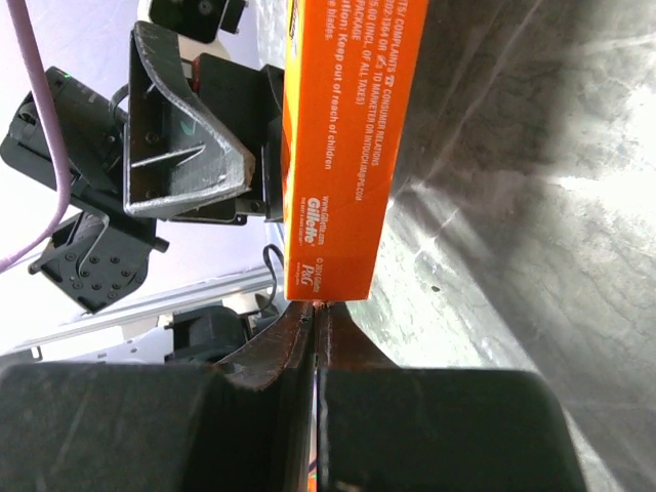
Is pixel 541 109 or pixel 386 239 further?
pixel 386 239

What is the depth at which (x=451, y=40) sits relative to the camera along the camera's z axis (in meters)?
0.127

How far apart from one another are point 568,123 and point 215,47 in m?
0.239

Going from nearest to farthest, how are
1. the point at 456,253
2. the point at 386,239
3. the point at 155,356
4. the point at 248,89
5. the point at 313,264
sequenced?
the point at 313,264, the point at 456,253, the point at 386,239, the point at 248,89, the point at 155,356

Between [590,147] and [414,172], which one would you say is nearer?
[590,147]

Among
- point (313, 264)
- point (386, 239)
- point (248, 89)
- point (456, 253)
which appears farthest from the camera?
point (248, 89)

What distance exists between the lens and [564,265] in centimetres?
10.4

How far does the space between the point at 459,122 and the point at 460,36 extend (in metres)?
0.026

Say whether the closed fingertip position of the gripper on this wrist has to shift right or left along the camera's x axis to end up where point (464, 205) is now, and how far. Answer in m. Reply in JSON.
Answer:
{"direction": "right", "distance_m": 0.050}

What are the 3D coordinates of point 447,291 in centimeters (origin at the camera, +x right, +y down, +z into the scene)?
(4.6, 2.0, 16.5)

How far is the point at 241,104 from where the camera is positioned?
24.3cm

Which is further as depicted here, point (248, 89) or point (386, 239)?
point (248, 89)

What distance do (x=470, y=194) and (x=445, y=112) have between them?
30 mm

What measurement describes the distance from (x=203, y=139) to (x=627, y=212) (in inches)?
6.12

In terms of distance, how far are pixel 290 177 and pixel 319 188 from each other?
10 millimetres

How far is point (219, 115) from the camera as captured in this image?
23.4 centimetres

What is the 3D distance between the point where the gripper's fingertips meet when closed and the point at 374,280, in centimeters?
10.3

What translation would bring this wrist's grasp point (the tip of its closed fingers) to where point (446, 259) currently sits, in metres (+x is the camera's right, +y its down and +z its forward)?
(0.049, -0.012, 0.011)

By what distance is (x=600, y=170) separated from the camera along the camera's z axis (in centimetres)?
8.8

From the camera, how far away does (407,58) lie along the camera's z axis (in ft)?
0.259

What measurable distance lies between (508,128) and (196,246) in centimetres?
66.5

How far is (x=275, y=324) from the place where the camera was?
10.2 cm

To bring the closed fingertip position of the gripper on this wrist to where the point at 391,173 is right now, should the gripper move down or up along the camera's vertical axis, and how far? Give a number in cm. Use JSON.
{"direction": "up", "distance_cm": 3.4}

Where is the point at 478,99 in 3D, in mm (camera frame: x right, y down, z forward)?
(43, -43, 121)

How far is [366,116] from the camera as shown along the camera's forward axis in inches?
3.31

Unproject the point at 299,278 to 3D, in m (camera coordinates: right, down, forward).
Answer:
(-0.009, 0.009, 0.106)

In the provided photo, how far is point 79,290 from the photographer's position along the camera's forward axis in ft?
0.985
